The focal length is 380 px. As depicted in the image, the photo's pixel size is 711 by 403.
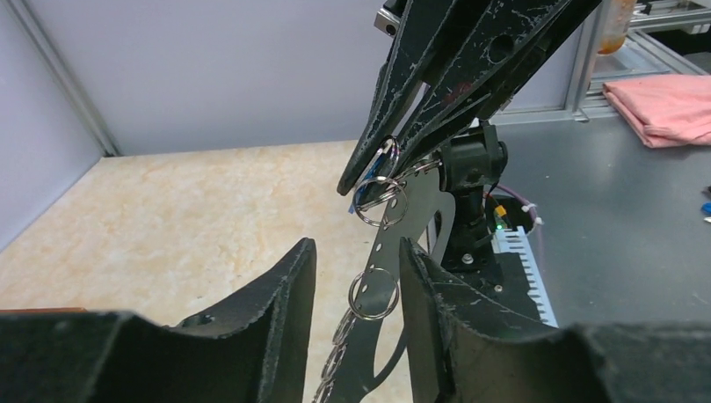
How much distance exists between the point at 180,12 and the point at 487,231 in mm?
651

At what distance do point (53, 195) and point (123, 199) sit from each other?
0.587 feet

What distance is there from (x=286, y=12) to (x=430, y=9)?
0.62 meters

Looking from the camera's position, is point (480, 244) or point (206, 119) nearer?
point (480, 244)

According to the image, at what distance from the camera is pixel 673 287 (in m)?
0.42

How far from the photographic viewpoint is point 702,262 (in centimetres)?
43.7

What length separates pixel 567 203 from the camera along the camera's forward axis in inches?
21.40

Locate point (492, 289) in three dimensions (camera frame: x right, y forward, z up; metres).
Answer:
(0.161, 0.445, -0.104)

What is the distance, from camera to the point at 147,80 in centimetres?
78.0

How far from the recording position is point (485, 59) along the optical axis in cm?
13.3

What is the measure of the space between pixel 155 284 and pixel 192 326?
21.23 inches

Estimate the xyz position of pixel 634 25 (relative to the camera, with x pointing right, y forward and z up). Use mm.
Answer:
(748, 998, 472)

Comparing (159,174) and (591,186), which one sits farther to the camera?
(159,174)

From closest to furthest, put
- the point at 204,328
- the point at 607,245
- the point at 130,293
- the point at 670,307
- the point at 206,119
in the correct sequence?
1. the point at 204,328
2. the point at 670,307
3. the point at 607,245
4. the point at 130,293
5. the point at 206,119

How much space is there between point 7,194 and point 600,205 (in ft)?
3.22

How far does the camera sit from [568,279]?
446mm

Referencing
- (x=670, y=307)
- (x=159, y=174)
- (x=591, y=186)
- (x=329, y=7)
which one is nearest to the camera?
(x=670, y=307)

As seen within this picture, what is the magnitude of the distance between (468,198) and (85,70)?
80.8 centimetres

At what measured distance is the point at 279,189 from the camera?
669 mm

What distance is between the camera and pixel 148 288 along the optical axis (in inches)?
20.81

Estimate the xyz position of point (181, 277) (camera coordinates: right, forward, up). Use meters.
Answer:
(-0.246, 0.536, -0.108)

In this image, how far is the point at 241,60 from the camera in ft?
2.41

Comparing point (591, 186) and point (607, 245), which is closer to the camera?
point (607, 245)
